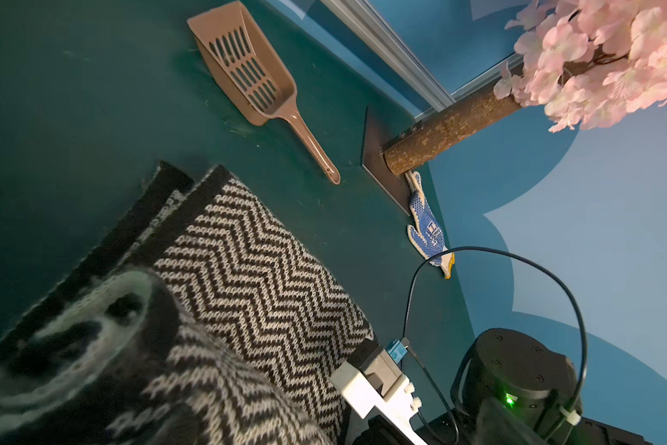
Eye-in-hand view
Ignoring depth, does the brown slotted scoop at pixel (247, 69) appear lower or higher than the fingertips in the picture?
higher
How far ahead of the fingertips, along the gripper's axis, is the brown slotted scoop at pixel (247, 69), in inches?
around 10.1 in
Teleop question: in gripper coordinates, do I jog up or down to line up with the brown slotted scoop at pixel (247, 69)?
up
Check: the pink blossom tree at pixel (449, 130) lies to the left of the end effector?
no
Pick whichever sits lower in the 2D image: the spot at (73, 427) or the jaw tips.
the spot at (73, 427)
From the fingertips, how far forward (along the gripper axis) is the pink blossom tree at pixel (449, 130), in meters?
around 0.373 m
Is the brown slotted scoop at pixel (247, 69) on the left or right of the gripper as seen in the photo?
left
